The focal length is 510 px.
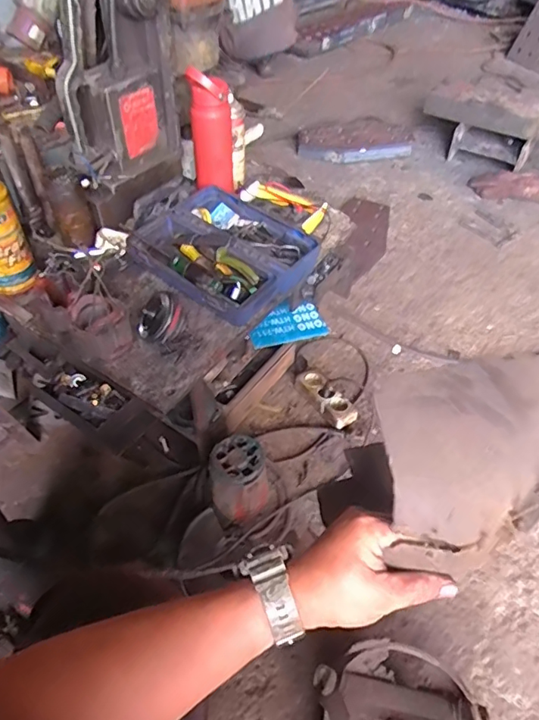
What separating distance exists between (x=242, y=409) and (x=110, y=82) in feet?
2.237

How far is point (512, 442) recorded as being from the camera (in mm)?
427

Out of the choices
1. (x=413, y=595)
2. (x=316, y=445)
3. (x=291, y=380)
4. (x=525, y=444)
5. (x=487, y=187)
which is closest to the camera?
(x=413, y=595)

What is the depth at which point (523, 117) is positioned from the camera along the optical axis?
176.7cm

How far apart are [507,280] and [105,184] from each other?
3.623ft

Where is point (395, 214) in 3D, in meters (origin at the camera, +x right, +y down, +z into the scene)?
(0.413, -0.477, 1.662)

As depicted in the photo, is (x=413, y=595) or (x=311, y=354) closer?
(x=413, y=595)

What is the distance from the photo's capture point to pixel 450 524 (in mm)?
381

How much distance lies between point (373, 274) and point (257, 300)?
2.318 ft

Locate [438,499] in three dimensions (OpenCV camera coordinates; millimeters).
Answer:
(127, 105, 380)

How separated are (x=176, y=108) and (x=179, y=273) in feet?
1.456

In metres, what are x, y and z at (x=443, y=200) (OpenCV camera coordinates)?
(0.597, -0.548, 1.745)

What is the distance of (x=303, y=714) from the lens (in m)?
0.755

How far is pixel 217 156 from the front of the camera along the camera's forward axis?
102.7 centimetres

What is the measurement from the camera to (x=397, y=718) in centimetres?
72.4

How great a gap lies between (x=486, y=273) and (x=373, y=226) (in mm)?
368

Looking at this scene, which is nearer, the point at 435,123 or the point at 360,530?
the point at 360,530

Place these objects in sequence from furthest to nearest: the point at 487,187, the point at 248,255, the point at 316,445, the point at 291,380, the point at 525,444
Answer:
the point at 487,187 > the point at 291,380 > the point at 316,445 > the point at 248,255 > the point at 525,444

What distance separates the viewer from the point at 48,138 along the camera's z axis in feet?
3.558

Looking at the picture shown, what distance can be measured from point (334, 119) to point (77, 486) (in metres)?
1.793

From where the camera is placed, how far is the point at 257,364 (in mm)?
1131

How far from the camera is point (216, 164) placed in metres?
1.041

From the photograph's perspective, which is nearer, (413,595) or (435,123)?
(413,595)
